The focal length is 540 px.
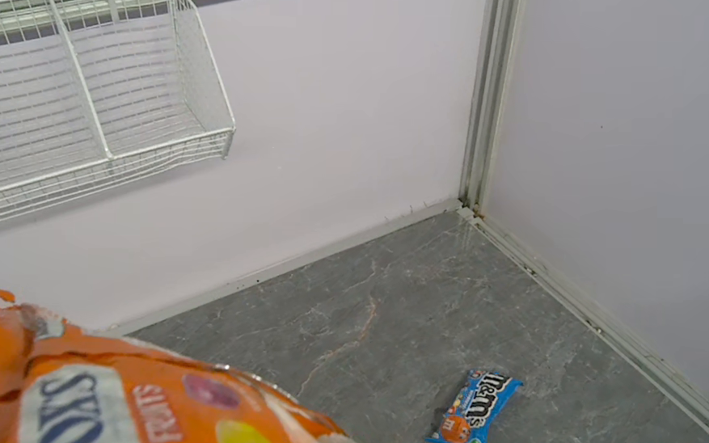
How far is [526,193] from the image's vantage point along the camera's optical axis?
0.855 m

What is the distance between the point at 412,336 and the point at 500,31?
0.418 m

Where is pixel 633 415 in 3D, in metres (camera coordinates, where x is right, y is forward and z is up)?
(0.308, 0.614, -0.202)

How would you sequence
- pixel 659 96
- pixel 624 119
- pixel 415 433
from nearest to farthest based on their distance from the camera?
pixel 415 433 → pixel 659 96 → pixel 624 119

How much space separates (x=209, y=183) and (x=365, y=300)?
25.2 cm

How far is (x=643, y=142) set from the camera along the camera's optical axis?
0.667 meters

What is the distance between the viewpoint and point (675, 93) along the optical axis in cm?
61.9

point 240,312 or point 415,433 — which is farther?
point 240,312

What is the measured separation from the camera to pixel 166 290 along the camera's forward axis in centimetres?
73.3

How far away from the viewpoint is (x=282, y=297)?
2.432 ft

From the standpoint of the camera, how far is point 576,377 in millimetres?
650

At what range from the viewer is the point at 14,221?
588mm

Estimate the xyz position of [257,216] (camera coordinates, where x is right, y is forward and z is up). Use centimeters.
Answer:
(-13.6, 75.4, 0.6)

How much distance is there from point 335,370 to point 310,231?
232mm

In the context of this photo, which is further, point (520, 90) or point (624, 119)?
point (520, 90)

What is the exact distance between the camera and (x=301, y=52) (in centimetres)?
66.8

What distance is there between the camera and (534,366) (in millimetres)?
660

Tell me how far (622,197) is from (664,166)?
0.229ft

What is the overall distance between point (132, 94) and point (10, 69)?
11.4cm

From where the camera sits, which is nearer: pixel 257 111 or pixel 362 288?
pixel 257 111

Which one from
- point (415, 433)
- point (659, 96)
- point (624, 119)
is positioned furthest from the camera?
point (624, 119)

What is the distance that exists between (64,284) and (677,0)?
753mm

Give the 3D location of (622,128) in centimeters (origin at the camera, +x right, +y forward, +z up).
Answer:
(32.7, 68.6, 10.5)
